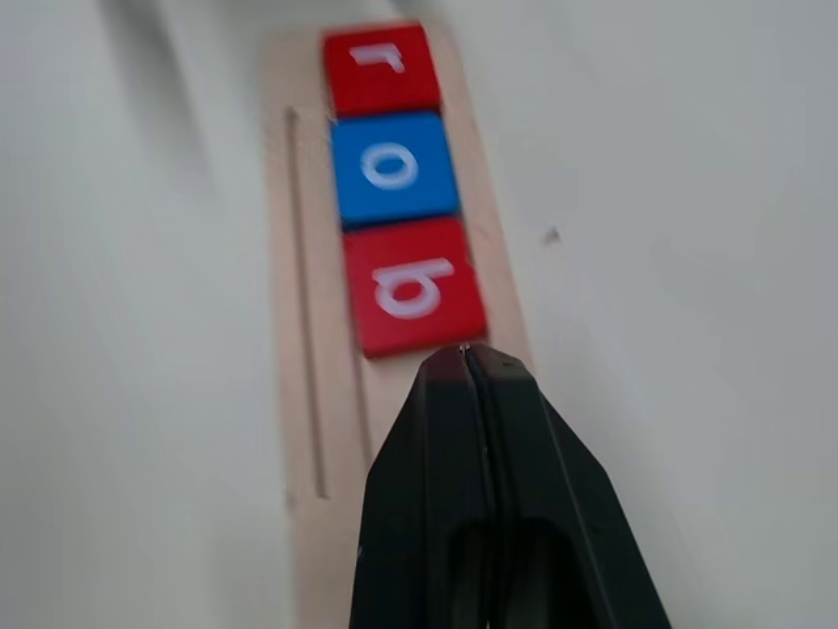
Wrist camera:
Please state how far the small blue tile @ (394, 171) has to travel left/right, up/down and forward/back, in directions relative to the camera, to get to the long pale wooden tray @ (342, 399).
0.013m left, 0.063m down, 0.015m back
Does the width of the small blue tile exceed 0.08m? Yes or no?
no
